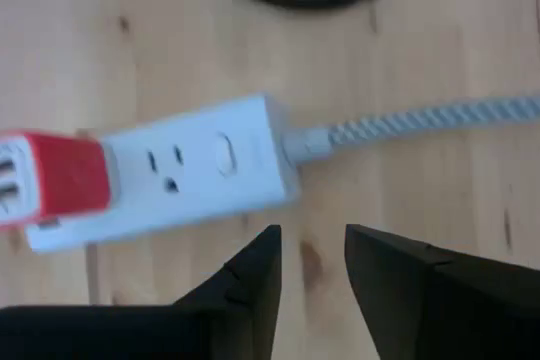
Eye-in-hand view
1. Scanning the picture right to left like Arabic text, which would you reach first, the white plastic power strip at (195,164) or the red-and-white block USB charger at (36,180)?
the white plastic power strip
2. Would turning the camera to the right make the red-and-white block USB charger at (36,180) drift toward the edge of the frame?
yes
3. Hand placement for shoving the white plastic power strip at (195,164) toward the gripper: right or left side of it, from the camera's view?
left
